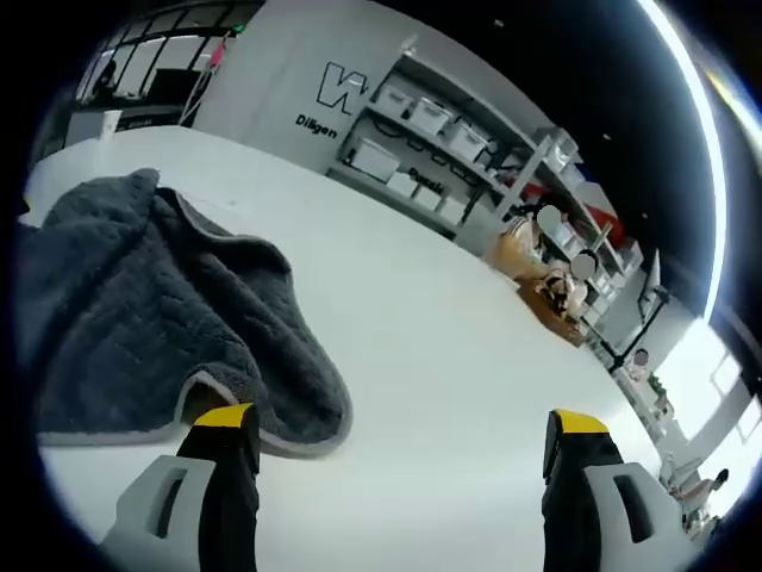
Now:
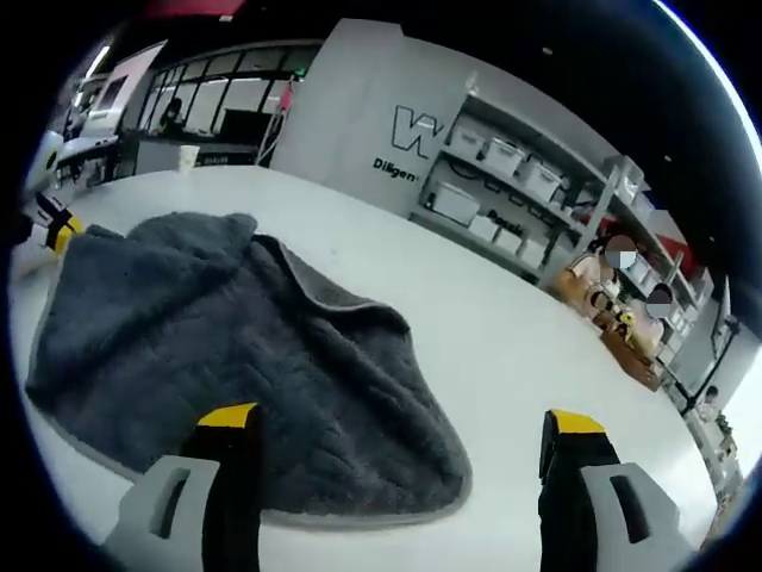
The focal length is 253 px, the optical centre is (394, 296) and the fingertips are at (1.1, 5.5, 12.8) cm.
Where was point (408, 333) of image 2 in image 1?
[289, 274]
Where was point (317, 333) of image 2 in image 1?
[205, 270]
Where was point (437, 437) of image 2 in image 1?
[313, 369]
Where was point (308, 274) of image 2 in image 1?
[197, 216]
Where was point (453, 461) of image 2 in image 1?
[330, 396]
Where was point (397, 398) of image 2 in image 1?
[270, 326]
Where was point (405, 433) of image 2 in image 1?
[280, 362]
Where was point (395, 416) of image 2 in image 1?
[270, 344]
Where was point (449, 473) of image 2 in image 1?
[327, 409]
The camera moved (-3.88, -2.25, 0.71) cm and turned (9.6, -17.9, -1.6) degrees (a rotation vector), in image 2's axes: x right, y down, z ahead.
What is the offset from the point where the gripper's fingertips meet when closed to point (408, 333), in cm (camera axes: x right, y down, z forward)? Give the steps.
In image 1: (289, 274)
Lens distortion: too large to triangulate
Depth ~ 26.6 cm
Right of the camera = (x - centre x) * depth / focal length = (408 - 394) * 26.6 / 253 = 1.5 cm
Down from the camera = (y - centre y) * depth / focal length = (333 - 296) * 26.6 / 253 = 3.9 cm
From the fingertips = (right, down, depth) - fingertips = (1.5, 3.9, 26.6) - (1.1, 5.5, 12.8) = (0.4, -1.6, 13.8) cm
Is that point where the fingertips would close? no
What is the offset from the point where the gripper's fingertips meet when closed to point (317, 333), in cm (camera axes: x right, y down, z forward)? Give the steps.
In image 1: (205, 270)
Lens distortion: too large to triangulate
Depth ~ 20.6 cm
Right of the camera ~ -6.6 cm
Down from the camera ~ 3.1 cm
From the fingertips = (right, down, depth) - fingertips = (-6.6, 3.1, 20.6) - (1.1, 5.5, 12.8) = (-7.7, -2.4, 7.8) cm
Is that point where the fingertips would close? no
